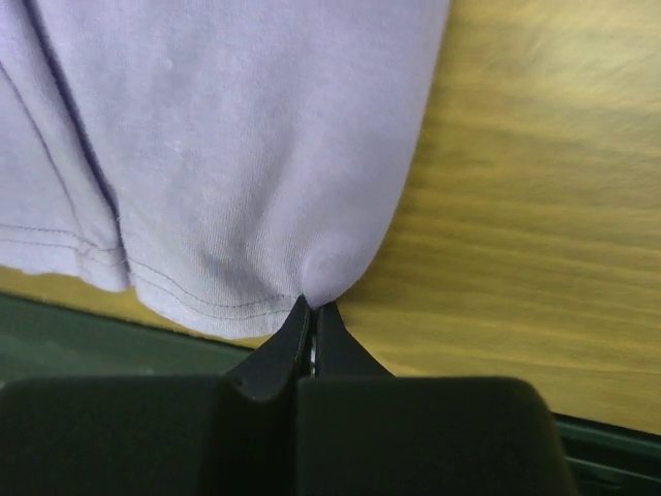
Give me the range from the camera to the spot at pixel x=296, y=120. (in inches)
4.0 in

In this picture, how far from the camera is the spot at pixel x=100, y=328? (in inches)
8.3 in

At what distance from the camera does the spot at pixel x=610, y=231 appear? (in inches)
4.1 in

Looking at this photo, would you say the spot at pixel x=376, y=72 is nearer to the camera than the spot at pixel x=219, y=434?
No

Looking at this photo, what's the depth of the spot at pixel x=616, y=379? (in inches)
5.8 in

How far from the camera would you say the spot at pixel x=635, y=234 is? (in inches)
4.1 in

